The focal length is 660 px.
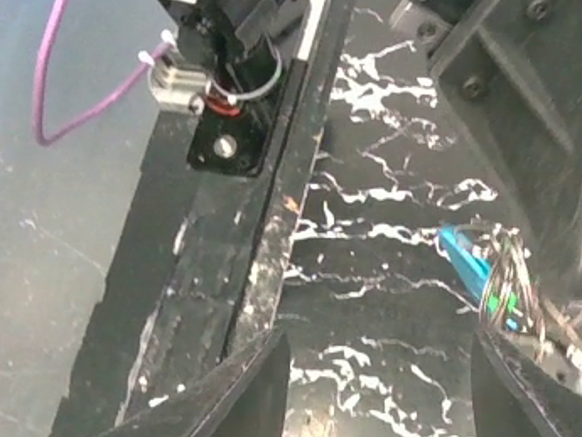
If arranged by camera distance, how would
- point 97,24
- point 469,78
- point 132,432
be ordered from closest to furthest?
point 132,432
point 469,78
point 97,24

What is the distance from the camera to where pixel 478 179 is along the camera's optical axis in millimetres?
542

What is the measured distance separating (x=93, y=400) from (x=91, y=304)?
0.268 ft

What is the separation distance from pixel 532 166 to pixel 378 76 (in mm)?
442

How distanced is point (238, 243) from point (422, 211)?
15.9cm

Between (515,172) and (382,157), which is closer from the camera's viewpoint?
(515,172)

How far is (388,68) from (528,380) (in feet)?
1.743

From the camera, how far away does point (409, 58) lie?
606mm

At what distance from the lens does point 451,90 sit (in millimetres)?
198

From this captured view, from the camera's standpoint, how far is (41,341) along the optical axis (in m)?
0.579

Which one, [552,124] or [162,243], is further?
[162,243]

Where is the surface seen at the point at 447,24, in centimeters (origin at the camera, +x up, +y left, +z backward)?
(6.0, -4.9, -20.4)

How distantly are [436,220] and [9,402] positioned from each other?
379 mm

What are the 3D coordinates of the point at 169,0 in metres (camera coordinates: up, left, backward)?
(0.160, 0.088, -0.514)

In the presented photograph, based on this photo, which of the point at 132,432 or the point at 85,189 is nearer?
the point at 132,432

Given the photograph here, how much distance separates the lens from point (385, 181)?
0.562m

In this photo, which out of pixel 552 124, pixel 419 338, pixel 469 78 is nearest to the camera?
pixel 552 124

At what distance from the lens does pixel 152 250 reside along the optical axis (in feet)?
1.932

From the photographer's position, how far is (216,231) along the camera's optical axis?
0.585 metres

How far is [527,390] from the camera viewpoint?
100 mm

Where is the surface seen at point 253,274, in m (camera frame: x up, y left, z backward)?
(-0.047, 0.030, -0.564)

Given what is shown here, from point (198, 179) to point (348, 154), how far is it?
13.6cm

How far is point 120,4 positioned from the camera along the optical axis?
716 millimetres
